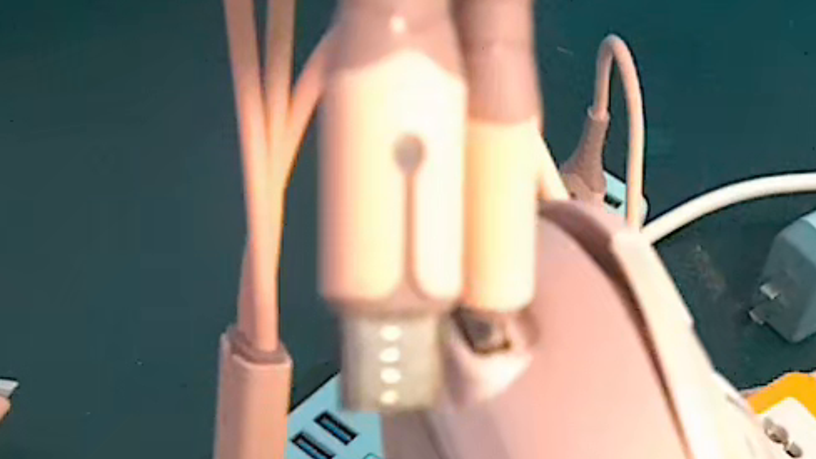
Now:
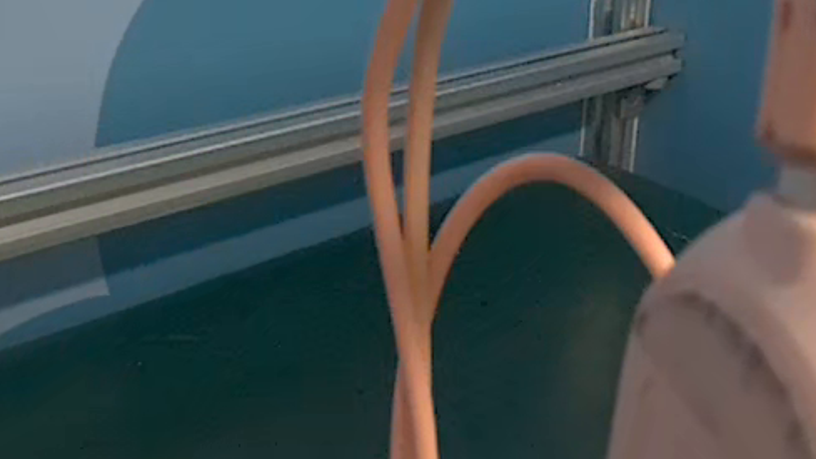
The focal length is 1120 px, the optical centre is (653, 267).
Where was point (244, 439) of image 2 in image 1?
[37, 79]
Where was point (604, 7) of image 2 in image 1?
out of view
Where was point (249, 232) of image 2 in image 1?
out of view
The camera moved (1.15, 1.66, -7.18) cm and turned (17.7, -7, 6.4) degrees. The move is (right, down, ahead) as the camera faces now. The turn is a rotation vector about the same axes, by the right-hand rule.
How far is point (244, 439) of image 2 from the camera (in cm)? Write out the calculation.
In image 1: (37, 79)
Lens distortion: small, but non-square pixels can throw off triangulation
Estimated depth ~ 49.1 cm
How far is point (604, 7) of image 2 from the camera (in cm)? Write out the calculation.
In image 1: out of view, so can't triangulate
Estimated depth ~ 82.6 cm
